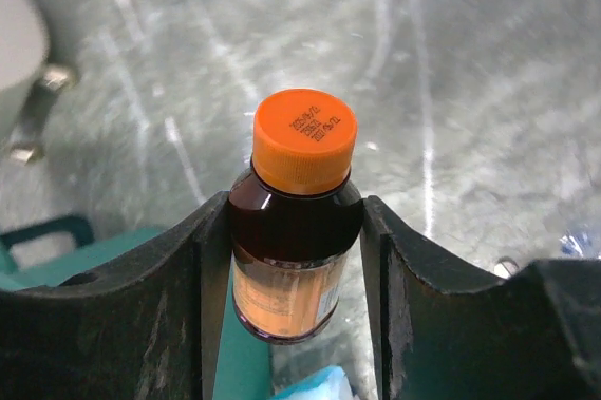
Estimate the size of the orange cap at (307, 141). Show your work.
Physical size ≈ 2.6 cm
Opposite edges: (253, 136), (353, 147)
Size in pixels = √((353 − 253)² + (147 − 136)²) = 101 px
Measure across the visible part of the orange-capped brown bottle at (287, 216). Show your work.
Physical size ≈ 4.1 cm
Opposite edges: (230, 220), (363, 212)
Size in pixels = √((363 − 230)² + (220 − 212)²) = 133 px
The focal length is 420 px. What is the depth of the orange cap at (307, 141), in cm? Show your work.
Depth = focal length × physical size / size in pixels = 420 × 2.6 / 101 = 10.8 cm
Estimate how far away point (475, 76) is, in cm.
21.2
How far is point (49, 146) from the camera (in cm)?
45.4
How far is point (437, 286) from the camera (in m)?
0.065
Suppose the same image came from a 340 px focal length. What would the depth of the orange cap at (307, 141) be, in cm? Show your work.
Depth = focal length × physical size / size in pixels = 340 × 2.6 / 101 = 8.8 cm
